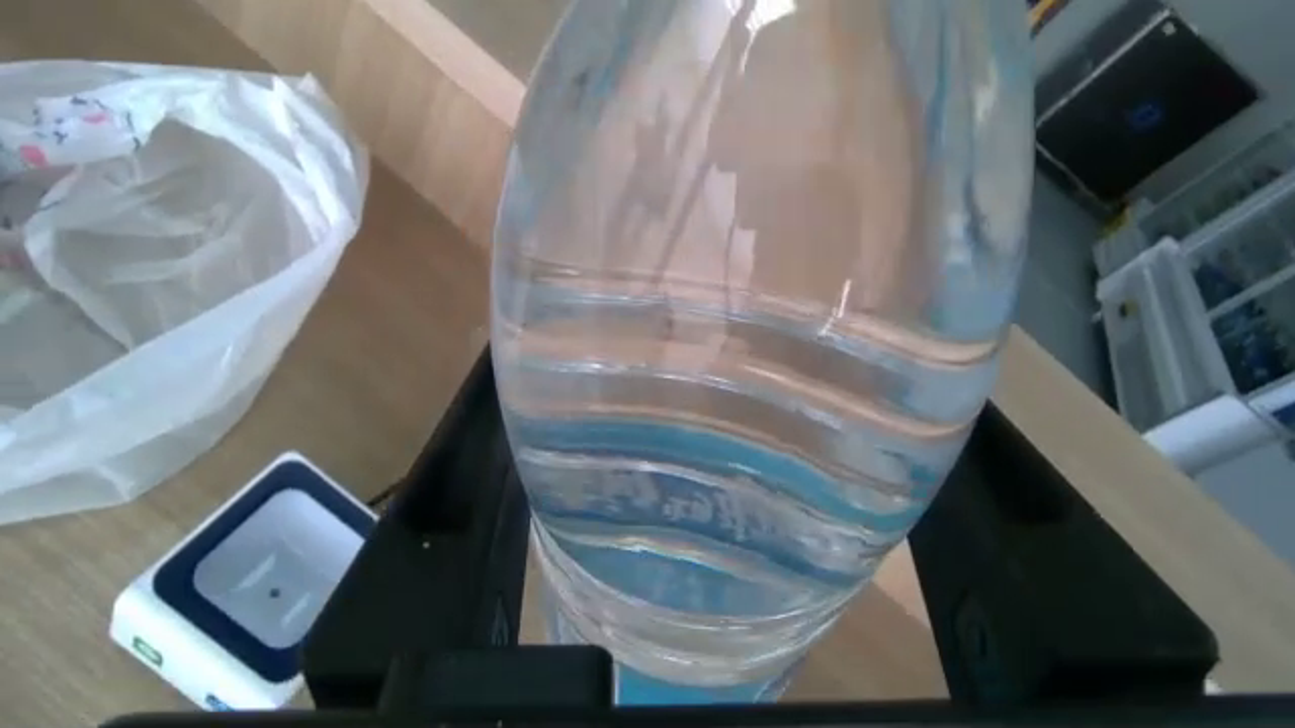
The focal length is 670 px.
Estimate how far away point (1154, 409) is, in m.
2.671
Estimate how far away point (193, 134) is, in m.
0.434
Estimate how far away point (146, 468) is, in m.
0.377
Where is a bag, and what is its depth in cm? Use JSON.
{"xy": [187, 170], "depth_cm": 45.1}
